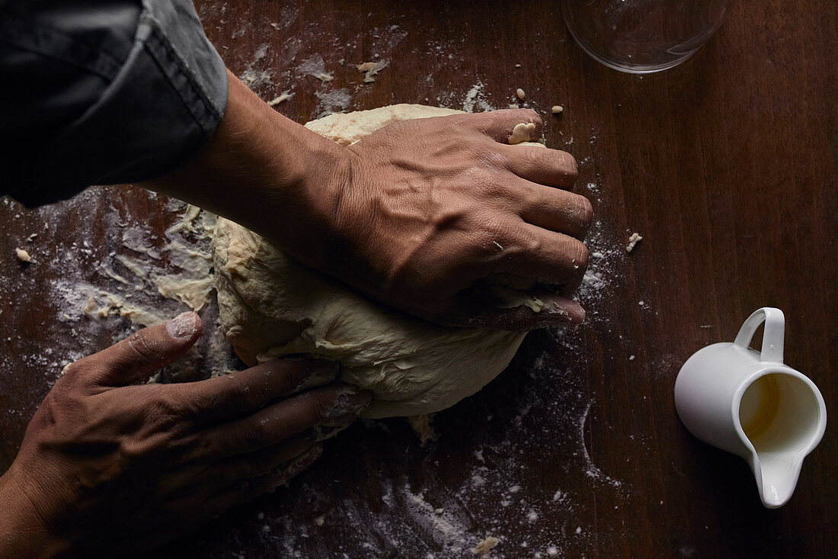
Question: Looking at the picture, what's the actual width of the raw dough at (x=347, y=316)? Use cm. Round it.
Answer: Somewhere near 16 cm.

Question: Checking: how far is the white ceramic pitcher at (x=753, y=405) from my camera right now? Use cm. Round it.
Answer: 35 cm, roughly.

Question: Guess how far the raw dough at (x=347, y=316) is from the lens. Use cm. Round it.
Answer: Maybe 33 cm.

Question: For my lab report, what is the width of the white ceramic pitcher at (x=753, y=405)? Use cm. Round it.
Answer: I'd say 8 cm.

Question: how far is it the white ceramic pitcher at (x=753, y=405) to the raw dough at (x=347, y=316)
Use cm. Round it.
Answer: Just about 22 cm.

